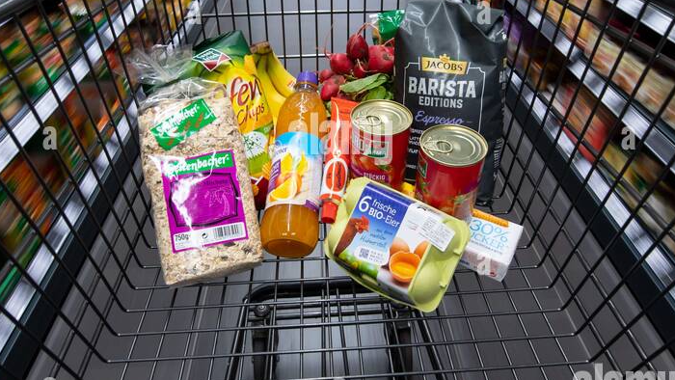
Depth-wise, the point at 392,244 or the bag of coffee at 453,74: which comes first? The point at 392,244
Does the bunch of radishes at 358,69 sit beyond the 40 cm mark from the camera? Yes
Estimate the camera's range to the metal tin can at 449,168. ~64.5 cm
